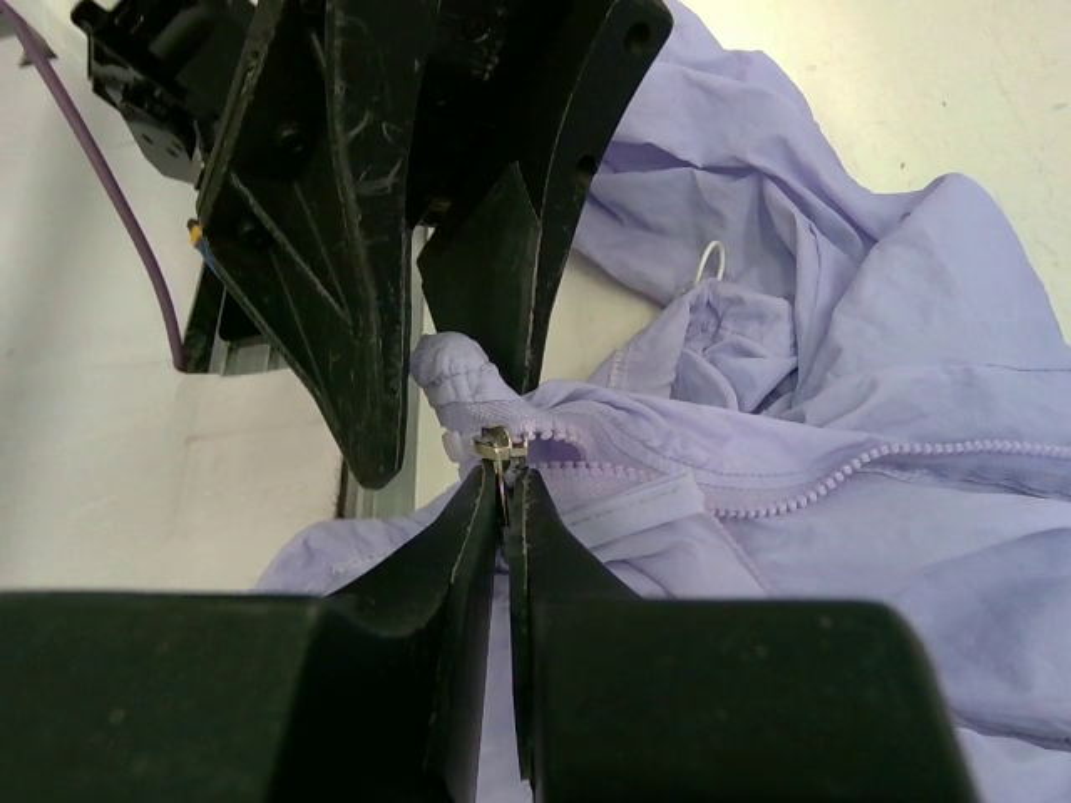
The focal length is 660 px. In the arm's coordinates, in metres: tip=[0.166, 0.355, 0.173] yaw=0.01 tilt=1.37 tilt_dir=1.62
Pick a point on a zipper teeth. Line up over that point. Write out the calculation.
Zipper teeth: pixel (968, 447)
Where the gripper would land: (508, 484)
Error right in the image ≈ 0.133 m
Error up in the image ≈ 0.035 m
Image right, in the arm's axes = (cos(yaw), sin(yaw)) = (cos(0.01), sin(0.01)) = (1.000, 0.010)
Image up, in the arm's axes = (-sin(yaw), cos(yaw)) = (-0.010, 1.000)
Move = error right · image right + error up · image up = 0.133 · (1.000, 0.010) + 0.035 · (-0.010, 1.000) = (0.133, 0.036) m
Target = tip + move = (0.166, 0.355) + (0.133, 0.036) = (0.299, 0.391) m
Length of the move = √(0.133² + 0.036²) = 0.138 m
Lined up before moving (within 0.02 m)? 0.138 ≥ 0.02, so no
